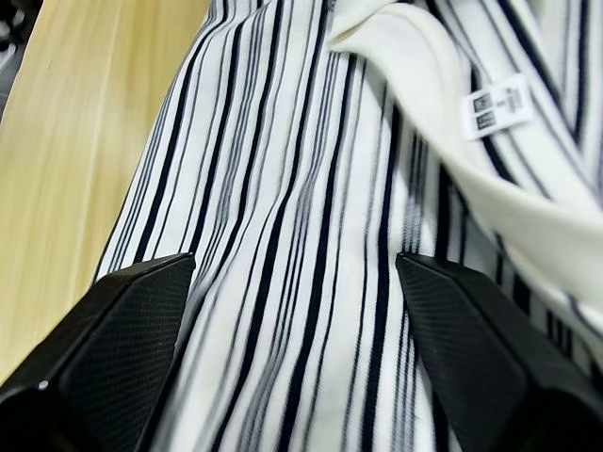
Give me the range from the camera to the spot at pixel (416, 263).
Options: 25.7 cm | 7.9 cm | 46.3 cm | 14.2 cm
7.9 cm

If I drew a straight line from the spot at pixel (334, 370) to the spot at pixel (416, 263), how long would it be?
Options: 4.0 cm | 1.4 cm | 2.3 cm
4.0 cm

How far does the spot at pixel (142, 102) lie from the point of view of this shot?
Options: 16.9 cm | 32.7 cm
16.9 cm

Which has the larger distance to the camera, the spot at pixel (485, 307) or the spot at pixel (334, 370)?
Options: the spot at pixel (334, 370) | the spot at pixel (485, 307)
the spot at pixel (334, 370)

